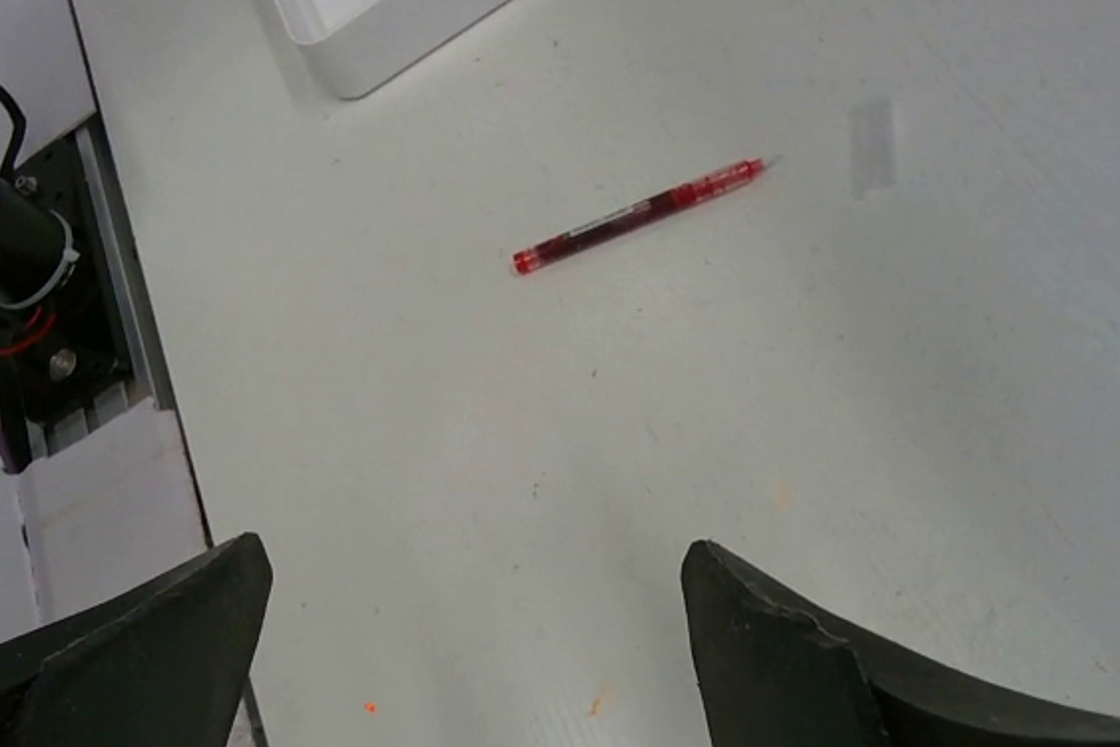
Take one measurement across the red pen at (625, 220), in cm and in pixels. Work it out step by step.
Real size: about 12.3 cm
Endpoints: (514, 265), (774, 160)
Size in pixels = sqrt((774 - 514)^2 + (265 - 160)^2) = 280 px
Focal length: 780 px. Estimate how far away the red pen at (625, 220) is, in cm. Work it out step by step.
Depth = focal length * real size / size in pixels = 780 * 12.3 / 280 = 34.3 cm
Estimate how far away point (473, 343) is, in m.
0.36
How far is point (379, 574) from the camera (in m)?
0.35
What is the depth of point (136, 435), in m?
0.42
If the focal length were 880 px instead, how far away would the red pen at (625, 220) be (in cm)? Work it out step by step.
Depth = focal length * real size / size in pixels = 880 * 12.3 / 280 = 38.7 cm
